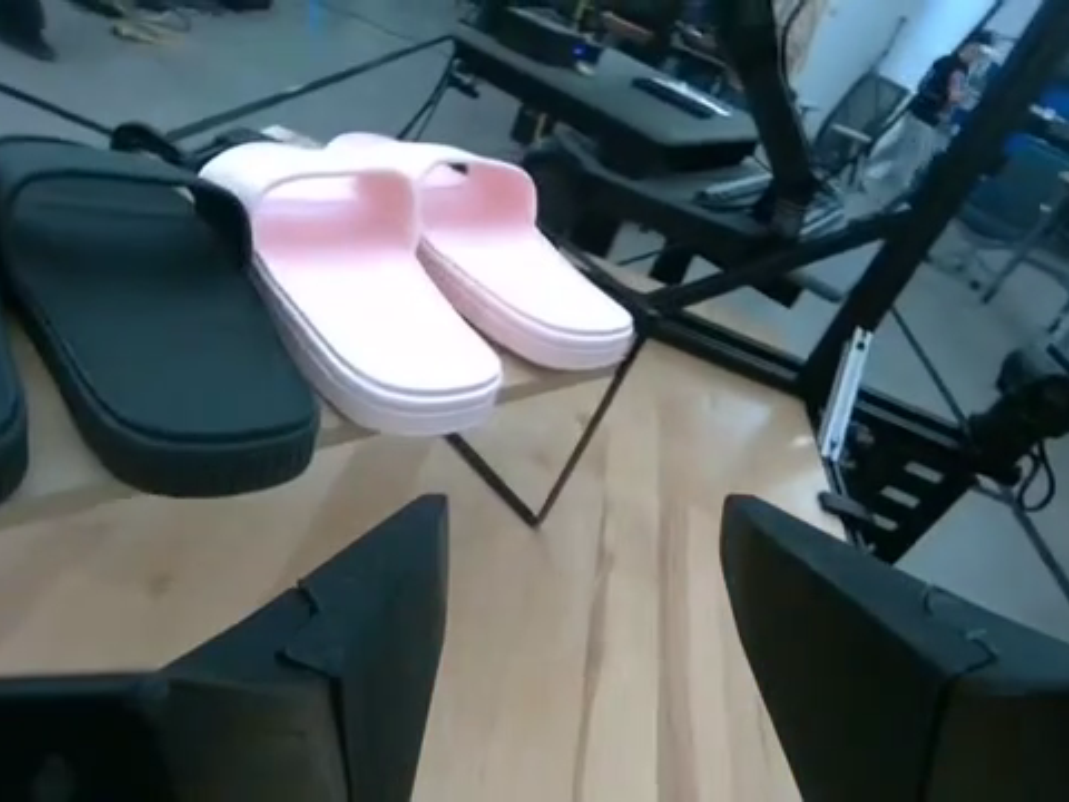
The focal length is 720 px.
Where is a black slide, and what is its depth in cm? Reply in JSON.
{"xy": [125, 237], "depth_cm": 29.8}
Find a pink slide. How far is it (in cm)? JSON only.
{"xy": [393, 355], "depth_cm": 30.7}
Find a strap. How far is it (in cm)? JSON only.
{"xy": [21, 163], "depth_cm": 28.4}
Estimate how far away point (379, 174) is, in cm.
36.3
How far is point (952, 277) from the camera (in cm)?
535.3
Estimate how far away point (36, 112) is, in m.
2.527
